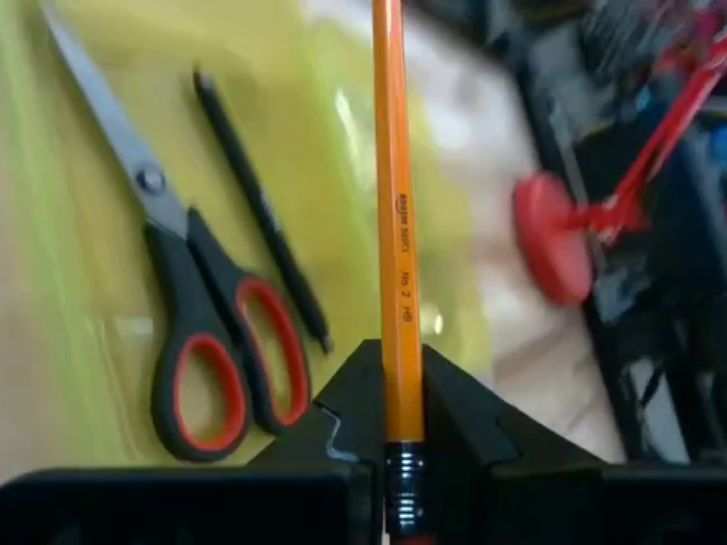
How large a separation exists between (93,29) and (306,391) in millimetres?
167

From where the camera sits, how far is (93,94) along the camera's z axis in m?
0.173

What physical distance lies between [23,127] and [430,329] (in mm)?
232

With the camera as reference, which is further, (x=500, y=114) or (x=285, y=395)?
(x=500, y=114)

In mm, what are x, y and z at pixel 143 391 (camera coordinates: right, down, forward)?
(-76, 41, 166)

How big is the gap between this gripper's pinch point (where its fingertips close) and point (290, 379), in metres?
0.105

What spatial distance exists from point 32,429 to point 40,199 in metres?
0.073

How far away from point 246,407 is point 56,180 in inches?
4.04

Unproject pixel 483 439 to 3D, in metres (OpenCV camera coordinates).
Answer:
(0.016, 0.022, 0.063)

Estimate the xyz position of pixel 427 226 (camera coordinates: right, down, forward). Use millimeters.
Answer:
(44, -32, 339)

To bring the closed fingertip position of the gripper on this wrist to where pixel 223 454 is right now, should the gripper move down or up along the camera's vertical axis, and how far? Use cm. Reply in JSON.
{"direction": "down", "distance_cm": 4.3}

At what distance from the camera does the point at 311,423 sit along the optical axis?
68mm

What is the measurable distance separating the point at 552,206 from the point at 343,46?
0.978 ft

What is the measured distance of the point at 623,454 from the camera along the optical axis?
1.859 ft

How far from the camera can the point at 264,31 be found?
10.35 inches

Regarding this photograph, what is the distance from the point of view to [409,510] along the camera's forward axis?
0.252ft

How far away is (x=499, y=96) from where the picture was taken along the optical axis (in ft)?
1.788

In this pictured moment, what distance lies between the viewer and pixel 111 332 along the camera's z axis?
16.5 centimetres

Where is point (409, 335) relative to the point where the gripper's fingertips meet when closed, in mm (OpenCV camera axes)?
(1, -9, -24)

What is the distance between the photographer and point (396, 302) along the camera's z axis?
8.7cm

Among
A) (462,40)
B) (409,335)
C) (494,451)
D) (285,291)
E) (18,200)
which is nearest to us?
(494,451)

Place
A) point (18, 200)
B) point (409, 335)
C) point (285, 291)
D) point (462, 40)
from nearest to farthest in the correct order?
1. point (409, 335)
2. point (18, 200)
3. point (285, 291)
4. point (462, 40)

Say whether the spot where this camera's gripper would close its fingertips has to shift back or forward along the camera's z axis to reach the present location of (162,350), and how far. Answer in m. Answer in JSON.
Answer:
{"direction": "forward", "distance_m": 0.058}

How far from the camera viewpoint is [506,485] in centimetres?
5.2

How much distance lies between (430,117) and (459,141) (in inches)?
1.72

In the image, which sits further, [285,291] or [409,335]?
[285,291]

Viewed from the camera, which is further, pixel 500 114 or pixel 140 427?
pixel 500 114
